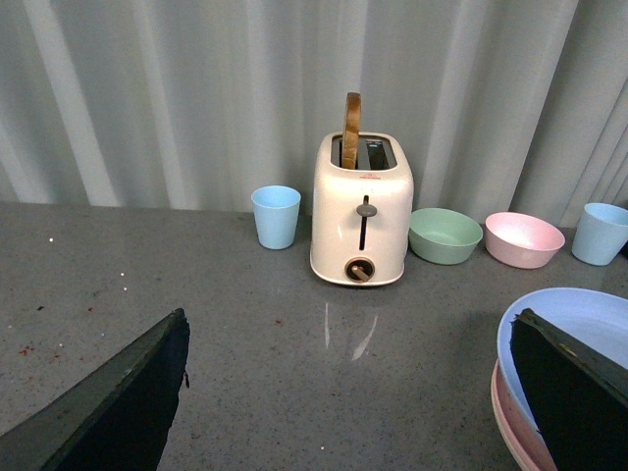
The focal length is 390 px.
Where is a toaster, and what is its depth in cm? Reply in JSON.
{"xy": [363, 200], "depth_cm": 47.8}
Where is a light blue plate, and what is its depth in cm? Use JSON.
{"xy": [594, 316], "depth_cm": 39.4}
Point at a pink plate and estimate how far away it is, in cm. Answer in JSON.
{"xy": [531, 453], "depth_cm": 29.5}
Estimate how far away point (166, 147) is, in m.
0.678
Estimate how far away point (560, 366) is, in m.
0.082
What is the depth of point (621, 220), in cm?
63.3
